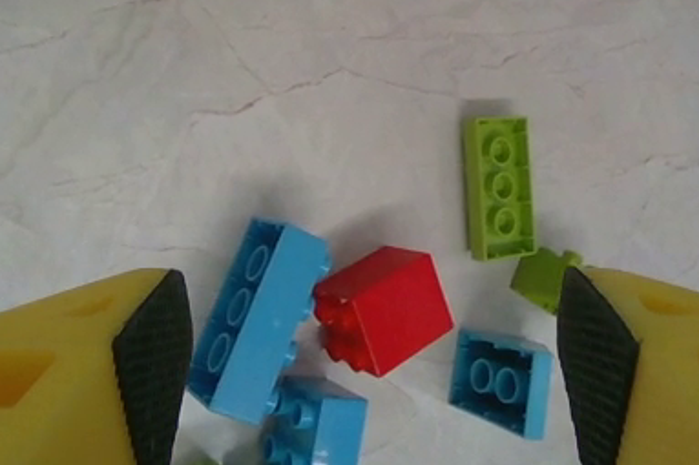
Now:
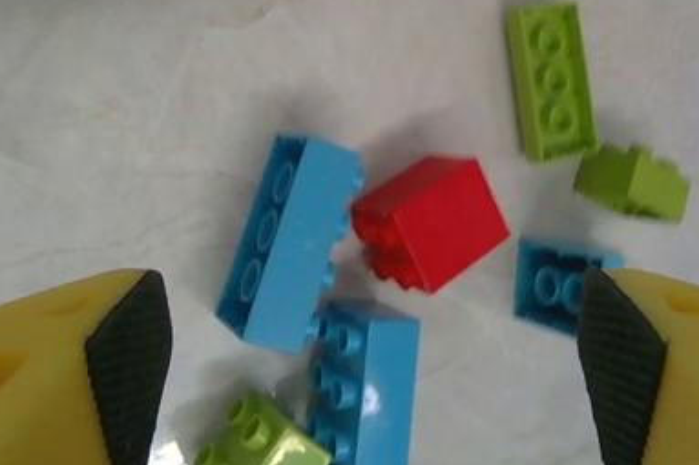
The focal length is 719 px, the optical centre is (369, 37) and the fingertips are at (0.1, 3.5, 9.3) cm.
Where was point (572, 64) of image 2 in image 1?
[518, 173]
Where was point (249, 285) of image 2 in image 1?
[217, 357]
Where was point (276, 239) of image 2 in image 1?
[248, 316]
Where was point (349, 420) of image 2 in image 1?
out of view
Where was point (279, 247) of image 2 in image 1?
[251, 323]
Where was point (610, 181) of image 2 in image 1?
[544, 282]
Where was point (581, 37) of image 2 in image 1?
[527, 148]
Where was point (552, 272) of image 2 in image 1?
[486, 363]
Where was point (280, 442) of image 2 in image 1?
out of view
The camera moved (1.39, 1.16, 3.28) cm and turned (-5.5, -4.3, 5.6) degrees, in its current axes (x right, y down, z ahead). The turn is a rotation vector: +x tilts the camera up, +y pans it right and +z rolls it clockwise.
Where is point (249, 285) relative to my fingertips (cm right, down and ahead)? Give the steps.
Same point in image 1: (217, 357)
Lens distortion: small
Corrected for the turn = (217, 357) rotated by (5.5, 4.3, -5.6) degrees = (304, 284)
Parallax in x = 304 − 249 = 55 px
Pixels from centre = 304 − 369 = -65 px
Depth = (focal length × move right − pixels from centre × move ahead) ÷ parallax = (719 × 1.39 − (-65) × 3.28) ÷ 55 = (999.41 − (-213.2)) ÷ 55 = 1212.61 ÷ 55 = 22.0 cm
Right of the camera = (x − centre x) × depth ÷ focal length = (249 − 369) × 22.0 ÷ 719 = -3.7 cm
Down from the camera = (y − centre y) × depth ÷ focal length = (285 − 37) × 22.0 ÷ 719 = 7.6 cm
From the fingertips = (right, down, depth) − fingertips = (-3.7, 7.6, 22.0) − (0.1, 3.5, 9.3) = (-3.8, 4.1, 12.7) cm
Between the fingers? no
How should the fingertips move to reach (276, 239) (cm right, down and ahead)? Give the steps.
Same point in image 1: (248, 316)
Lens distortion: small
Corrected for the turn = (248, 316) rotated by (5.5, 4.3, -5.6) degrees = (329, 245)
Parallax in x = 329 − 276 = 53 px
Pixels from centre = 329 − 369 = -40 px
Depth = (focal length × move right − pixels from centre × move ahead) ÷ parallax = (719 × 1.39 − (-40) × 3.28) ÷ 53 = (999.41 − (-131.2)) ÷ 53 = 1130.61 ÷ 53 = 21.3 cm
Right of the camera = (x − centre x) × depth ÷ focal length = (276 − 369) × 21.3 ÷ 719 = -2.8 cm
Down from the camera = (y − centre y) × depth ÷ focal length = (239 − 37) × 21.3 ÷ 719 = 6.0 cm
From the fingertips = (right, down, depth) − fingertips = (-2.8, 6.0, 21.3) − (0.1, 3.5, 9.3) = (-2.9, 2.5, 12.0) cm
Between the fingers? no
